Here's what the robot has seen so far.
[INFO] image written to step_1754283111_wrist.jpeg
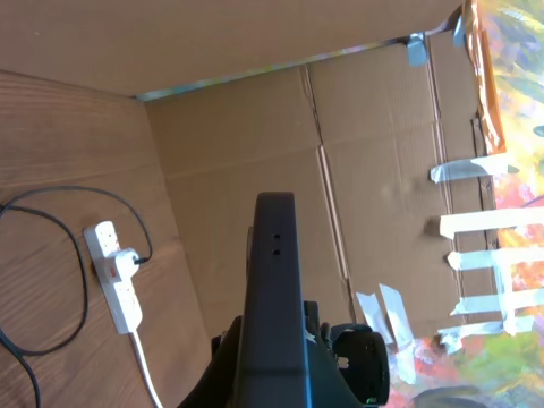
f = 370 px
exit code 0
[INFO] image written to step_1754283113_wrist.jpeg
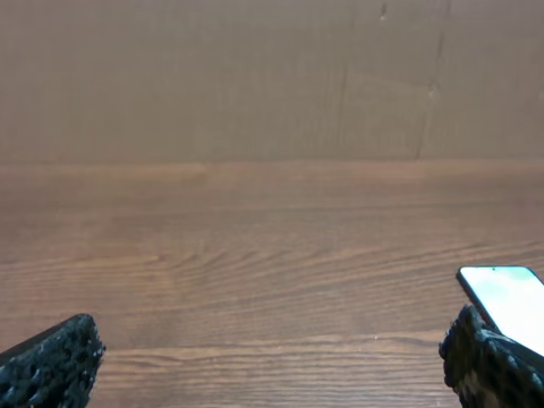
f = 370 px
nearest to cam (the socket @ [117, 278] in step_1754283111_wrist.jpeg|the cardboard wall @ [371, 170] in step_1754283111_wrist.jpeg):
socket
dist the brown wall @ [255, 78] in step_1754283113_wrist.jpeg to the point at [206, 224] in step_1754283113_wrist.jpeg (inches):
10.1
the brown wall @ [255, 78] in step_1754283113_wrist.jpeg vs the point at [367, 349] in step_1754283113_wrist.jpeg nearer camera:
point at [367, 349] in step_1754283113_wrist.jpeg
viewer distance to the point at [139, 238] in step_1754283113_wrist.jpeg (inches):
16.7
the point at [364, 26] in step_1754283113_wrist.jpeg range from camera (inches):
21.4
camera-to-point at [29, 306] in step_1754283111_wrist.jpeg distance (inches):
19.5
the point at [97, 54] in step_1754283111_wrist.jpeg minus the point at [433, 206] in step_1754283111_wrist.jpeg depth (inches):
-15.8
